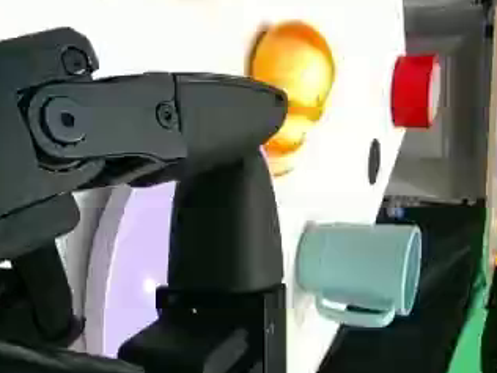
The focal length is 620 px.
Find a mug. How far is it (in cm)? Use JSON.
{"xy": [357, 271], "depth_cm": 52.2}
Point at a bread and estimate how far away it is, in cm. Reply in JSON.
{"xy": [298, 77], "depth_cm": 41.1}
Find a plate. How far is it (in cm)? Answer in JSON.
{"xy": [139, 258], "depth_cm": 32.3}
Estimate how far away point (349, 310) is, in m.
0.53
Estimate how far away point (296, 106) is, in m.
0.42
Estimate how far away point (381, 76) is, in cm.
72.5
